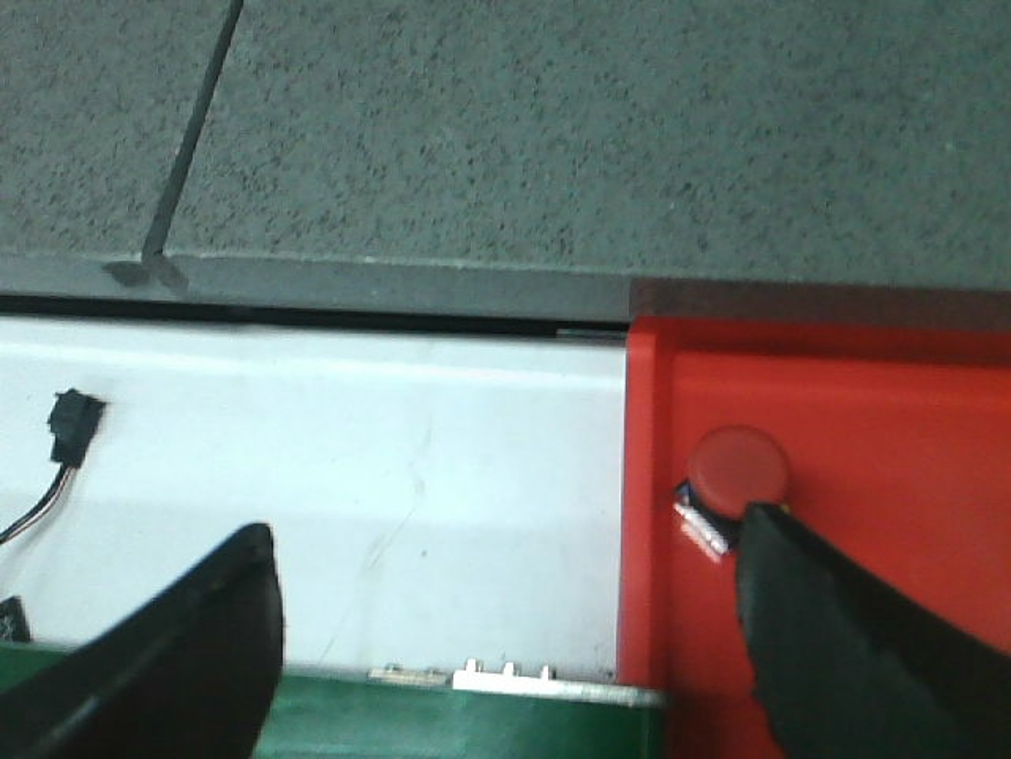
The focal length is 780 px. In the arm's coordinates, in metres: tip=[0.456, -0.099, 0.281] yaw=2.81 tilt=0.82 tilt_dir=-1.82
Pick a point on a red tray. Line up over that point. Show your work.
Red tray: at (890, 419)
Spot straight below the gripper: (568, 675)
Error right in the image ≈ 0.157 m
Error up in the image ≈ 0.113 m
Image right, in the arm's axes = (cos(yaw), sin(yaw)) = (cos(2.81), sin(2.81)) = (-0.946, 0.326)
Image up, in the arm's axes = (-sin(yaw), cos(yaw)) = (-0.326, -0.946)
Move = error right × image right + error up × image up = 0.157 × (-0.946, 0.326) + 0.113 × (-0.326, -0.946) = (-0.185, -0.056) m
Target = tip + move = (0.456, -0.099) + (-0.185, -0.056) = (0.271, -0.155) m
Length of the move = √((-0.185)² + (-0.056)²) = 0.193 m
Lined up before moving (within 0.02 m)? 0.193 ≥ 0.02, so no
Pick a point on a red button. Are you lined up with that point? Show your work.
Red button: at (738, 467)
Spot straight below the gripper: (568, 675)
Error right in the image ≈ 0.070 m
Error up in the image ≈ 0.072 m
Image right, in the arm's axes = (cos(yaw), sin(yaw)) = (cos(2.81), sin(2.81)) = (-0.946, 0.326)
Image up, in the arm's axes = (-sin(yaw), cos(yaw)) = (-0.326, -0.946)
Move = error right × image right + error up × image up = 0.070 × (-0.946, 0.326) + 0.072 × (-0.326, -0.946) = (-0.090, -0.045) m
Target = tip + move = (0.456, -0.099) + (-0.090, -0.045) = (0.366, -0.144) m
Length of the move = √((-0.090)² + (-0.045)²) = 0.101 m
Lined up (within 0.02 m)? 0.101 ≥ 0.02, so no
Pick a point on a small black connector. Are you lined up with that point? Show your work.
Small black connector: at (75, 415)
Spot straight below the gripper: (568, 675)
Error right in the image ≈ -0.255 m
Error up in the image ≈ 0.139 m
Image right, in the arm's axes = (cos(yaw), sin(yaw)) = (cos(2.81), sin(2.81)) = (-0.946, 0.326)
Image up, in the arm's axes = (-sin(yaw), cos(yaw)) = (-0.326, -0.946)
Move = error right × image right + error up × image up = -0.255 × (-0.946, 0.326) + 0.139 × (-0.326, -0.946) = (0.196, -0.215) m
Target = tip + move = (0.456, -0.099) + (0.196, -0.215) = (0.652, -0.314) m
Length of the move = √(0.196² + (-0.215)²) = 0.291 m
Lined up (within 0.02 m)? 0.291 ≥ 0.02, so no
